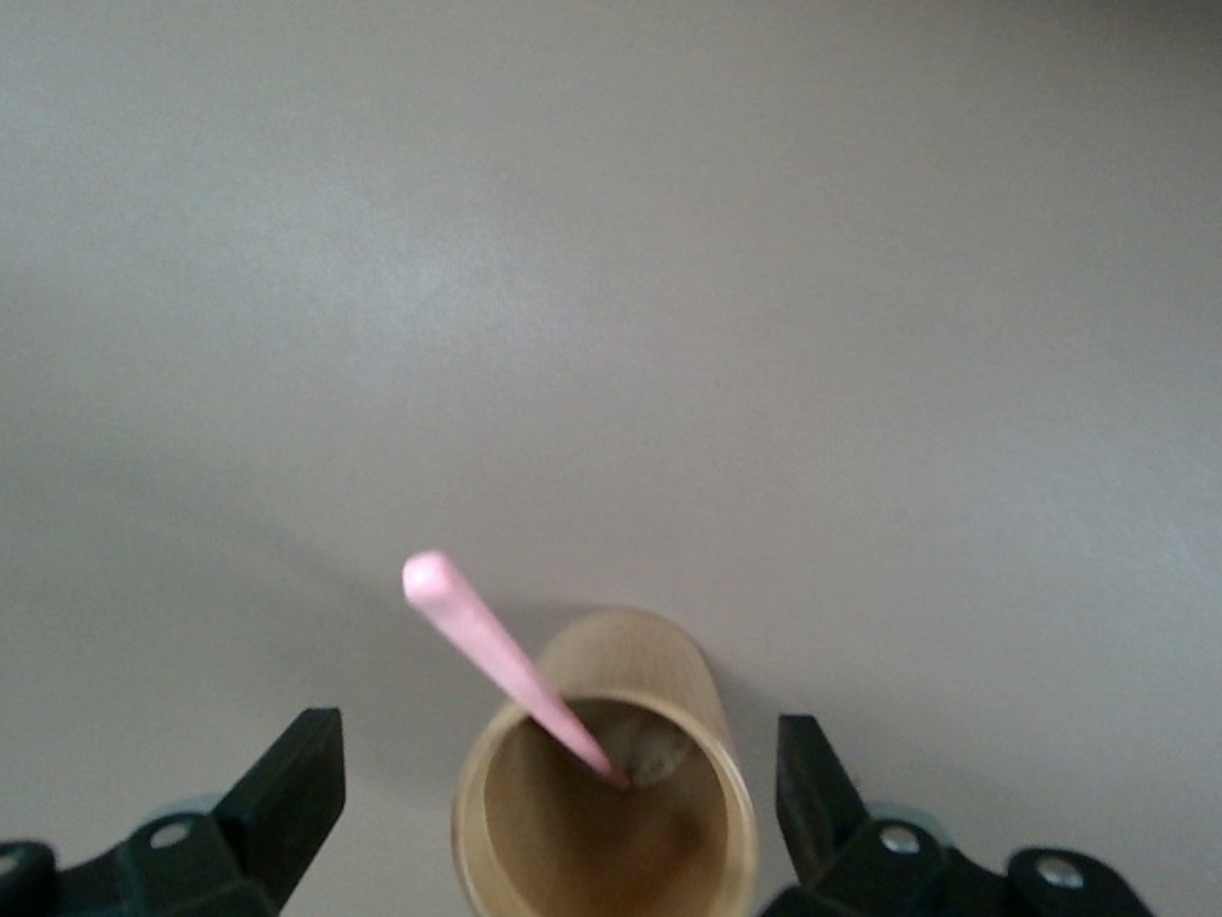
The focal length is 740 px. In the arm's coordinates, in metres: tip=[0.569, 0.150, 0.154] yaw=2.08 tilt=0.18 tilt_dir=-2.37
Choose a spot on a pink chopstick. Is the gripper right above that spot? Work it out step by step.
Pink chopstick: at (440, 591)
Where the gripper would land: (581, 689)
Error right in the image ≈ -0.015 m
Error up in the image ≈ 0.037 m
Image right, in the arm's axes = (cos(yaw), sin(yaw)) = (cos(2.08), sin(2.08)) = (-0.487, 0.873)
Image up, in the arm's axes = (-sin(yaw), cos(yaw)) = (-0.873, -0.487)
Move = error right × image right + error up × image up = -0.015 × (-0.487, 0.873) + 0.037 × (-0.873, -0.487) = (-0.025, -0.031) m
Goal = tip + move = (0.569, 0.150) + (-0.025, -0.031) = (0.544, 0.119) m
Length of the move = √((-0.025)² + (-0.031)²) = 0.040 m
Lined up (within 0.02 m)? 0.040 ≥ 0.02, so no
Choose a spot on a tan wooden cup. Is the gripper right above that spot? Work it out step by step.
Tan wooden cup: at (554, 841)
Where the gripper would land: (581, 689)
Error right in the image ≈ -0.015 m
Error up in the image ≈ -0.063 m
Image right, in the arm's axes = (cos(yaw), sin(yaw)) = (cos(2.08), sin(2.08)) = (-0.487, 0.873)
Image up, in the arm's axes = (-sin(yaw), cos(yaw)) = (-0.873, -0.487)
Move = error right × image right + error up × image up = -0.015 × (-0.487, 0.873) + (-0.063) × (-0.873, -0.487) = (0.062, 0.018) m
Goal = tip + move = (0.569, 0.150) + (0.062, 0.018) = (0.631, 0.168) m
Length of the move = √(0.062² + 0.018²) = 0.065 m
Lined up (within 0.02 m)? 0.065 ≥ 0.02, so no
